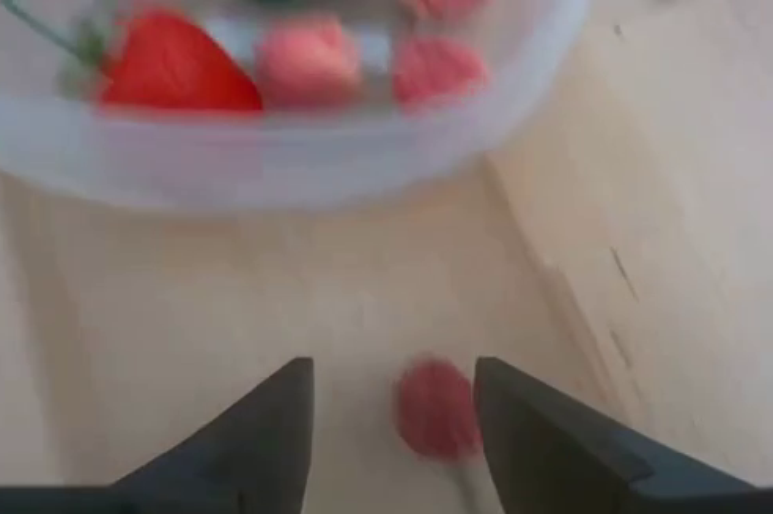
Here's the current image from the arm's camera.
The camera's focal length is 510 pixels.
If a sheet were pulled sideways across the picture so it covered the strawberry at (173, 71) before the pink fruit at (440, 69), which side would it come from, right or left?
left
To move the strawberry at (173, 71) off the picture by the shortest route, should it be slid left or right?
left
